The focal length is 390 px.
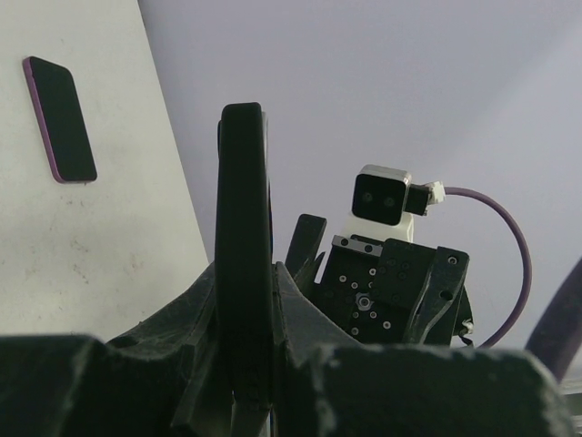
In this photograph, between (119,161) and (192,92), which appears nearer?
(119,161)

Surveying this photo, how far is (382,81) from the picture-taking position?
0.776m

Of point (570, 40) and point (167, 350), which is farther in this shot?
point (570, 40)

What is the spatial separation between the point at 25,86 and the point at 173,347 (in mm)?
474

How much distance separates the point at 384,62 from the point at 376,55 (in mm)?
21

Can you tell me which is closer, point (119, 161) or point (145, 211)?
point (119, 161)

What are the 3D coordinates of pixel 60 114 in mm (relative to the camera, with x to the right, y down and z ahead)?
(-275, -124, 451)

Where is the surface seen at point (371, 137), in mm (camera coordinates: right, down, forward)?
(157, -160, 789)

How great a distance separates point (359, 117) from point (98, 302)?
576 millimetres

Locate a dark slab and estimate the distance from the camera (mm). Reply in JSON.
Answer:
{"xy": [61, 119], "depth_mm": 451}

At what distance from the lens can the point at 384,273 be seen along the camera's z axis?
0.304 m

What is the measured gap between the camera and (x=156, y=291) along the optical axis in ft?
1.917

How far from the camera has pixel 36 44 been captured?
0.449m

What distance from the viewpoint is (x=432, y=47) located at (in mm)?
763

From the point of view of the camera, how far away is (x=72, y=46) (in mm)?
516

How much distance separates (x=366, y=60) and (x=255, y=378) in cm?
78.0

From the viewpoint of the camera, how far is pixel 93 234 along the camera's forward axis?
472 millimetres

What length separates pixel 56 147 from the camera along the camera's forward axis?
17.11 inches
